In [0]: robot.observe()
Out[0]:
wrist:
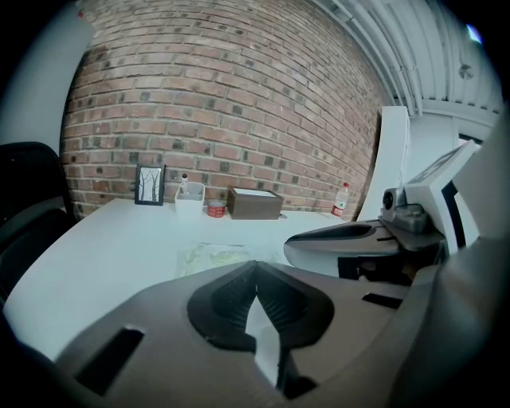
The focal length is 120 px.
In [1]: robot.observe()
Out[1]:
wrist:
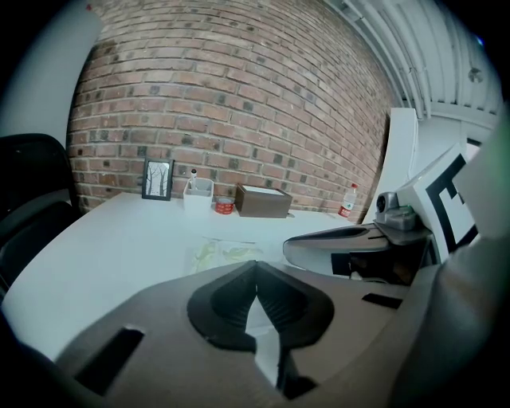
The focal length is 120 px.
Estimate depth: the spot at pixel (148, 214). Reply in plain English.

11.2 inches, roughly.

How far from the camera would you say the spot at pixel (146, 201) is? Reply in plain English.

Somewhere near 13.6 inches.

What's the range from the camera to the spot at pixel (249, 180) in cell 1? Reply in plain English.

Approximately 20.2 inches.

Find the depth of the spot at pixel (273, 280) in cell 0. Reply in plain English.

Around 3.0 inches.

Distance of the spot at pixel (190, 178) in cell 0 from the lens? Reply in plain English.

About 17.0 inches.

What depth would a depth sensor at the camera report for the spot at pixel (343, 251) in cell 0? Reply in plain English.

Roughly 2.8 inches from the viewpoint.

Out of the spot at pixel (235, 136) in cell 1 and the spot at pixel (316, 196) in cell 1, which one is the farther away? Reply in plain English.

The spot at pixel (316, 196) in cell 1 is deeper.

